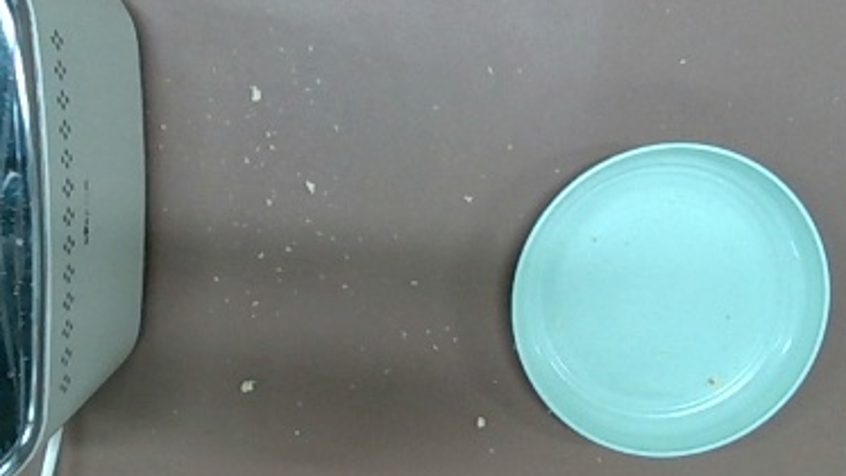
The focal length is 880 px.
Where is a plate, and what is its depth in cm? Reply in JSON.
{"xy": [670, 291], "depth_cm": 55.4}
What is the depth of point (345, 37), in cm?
53.2
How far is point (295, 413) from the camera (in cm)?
56.3
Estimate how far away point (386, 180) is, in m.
0.545
